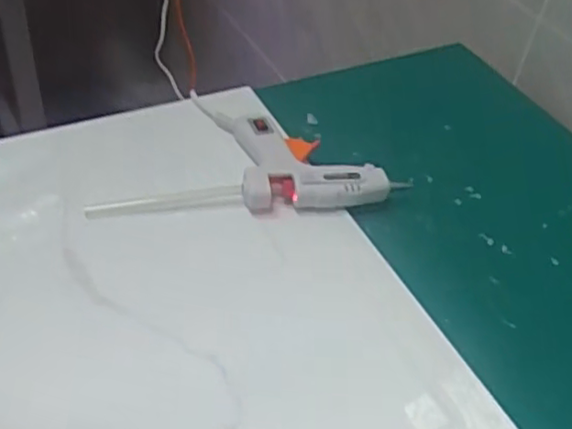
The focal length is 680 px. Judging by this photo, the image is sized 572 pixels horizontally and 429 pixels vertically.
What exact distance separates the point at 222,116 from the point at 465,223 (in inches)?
9.14

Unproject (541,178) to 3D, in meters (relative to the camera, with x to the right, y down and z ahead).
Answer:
(0.274, -0.039, 0.724)

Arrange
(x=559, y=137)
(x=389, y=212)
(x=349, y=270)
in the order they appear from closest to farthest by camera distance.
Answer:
1. (x=349, y=270)
2. (x=389, y=212)
3. (x=559, y=137)

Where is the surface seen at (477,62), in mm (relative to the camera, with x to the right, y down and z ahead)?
(208, -165, 736)

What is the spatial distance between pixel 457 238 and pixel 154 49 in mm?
1135

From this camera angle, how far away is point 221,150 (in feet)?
1.93

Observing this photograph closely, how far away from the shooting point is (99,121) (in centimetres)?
59.6

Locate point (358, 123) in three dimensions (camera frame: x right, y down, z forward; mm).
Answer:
(75, -94, 698)

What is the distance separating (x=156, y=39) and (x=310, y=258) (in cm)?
113.4

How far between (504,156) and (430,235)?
0.652ft

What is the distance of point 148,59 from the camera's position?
1.57m

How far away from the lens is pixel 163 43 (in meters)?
1.53

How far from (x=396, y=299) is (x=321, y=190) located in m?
0.11

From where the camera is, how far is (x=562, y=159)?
69.4cm

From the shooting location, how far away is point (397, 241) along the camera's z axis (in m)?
0.56

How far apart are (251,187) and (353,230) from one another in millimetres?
87

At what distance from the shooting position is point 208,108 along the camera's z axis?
0.62m

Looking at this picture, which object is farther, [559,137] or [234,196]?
[559,137]

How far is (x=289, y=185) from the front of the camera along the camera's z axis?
547 millimetres

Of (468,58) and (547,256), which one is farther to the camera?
(468,58)

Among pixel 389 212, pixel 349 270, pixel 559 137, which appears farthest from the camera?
pixel 559 137

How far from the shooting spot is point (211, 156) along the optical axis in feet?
1.91
